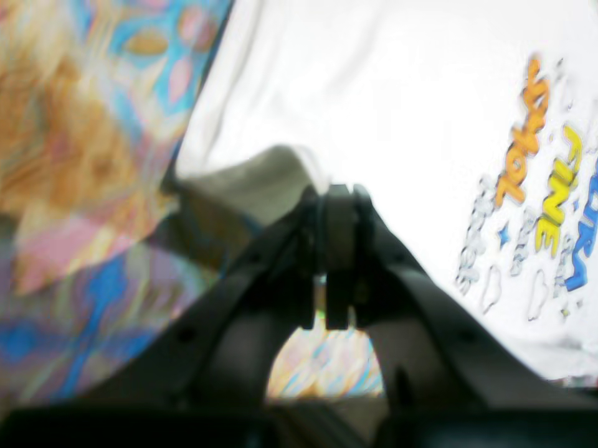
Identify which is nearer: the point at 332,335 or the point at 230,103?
the point at 230,103

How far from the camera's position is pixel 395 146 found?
21.8 centimetres

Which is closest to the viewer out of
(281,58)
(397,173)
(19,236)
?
(19,236)

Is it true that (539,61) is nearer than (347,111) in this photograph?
No

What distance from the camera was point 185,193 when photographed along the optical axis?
0.511 feet

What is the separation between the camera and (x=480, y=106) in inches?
10.32

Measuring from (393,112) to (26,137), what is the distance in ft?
0.597

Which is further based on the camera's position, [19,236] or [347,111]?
[347,111]

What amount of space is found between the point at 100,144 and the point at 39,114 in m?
0.020

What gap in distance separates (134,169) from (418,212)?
17.7cm

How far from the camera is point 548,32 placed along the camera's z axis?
1.021ft

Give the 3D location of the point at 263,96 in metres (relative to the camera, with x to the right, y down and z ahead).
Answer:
(-0.017, -0.062, 0.168)

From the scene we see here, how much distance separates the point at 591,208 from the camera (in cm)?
42.4

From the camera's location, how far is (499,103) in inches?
10.91

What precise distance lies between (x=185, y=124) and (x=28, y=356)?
4.29 inches

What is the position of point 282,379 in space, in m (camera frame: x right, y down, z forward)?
(-0.009, 0.088, 0.192)

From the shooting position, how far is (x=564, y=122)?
352mm

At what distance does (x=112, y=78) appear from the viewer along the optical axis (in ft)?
0.457

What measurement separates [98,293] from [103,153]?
5.6 centimetres

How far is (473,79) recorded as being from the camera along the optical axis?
254 millimetres

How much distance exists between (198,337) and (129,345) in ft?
0.351

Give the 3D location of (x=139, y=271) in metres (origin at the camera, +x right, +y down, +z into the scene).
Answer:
(-0.067, 0.020, 0.151)

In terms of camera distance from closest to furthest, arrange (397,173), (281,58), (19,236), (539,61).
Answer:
(19,236), (281,58), (397,173), (539,61)
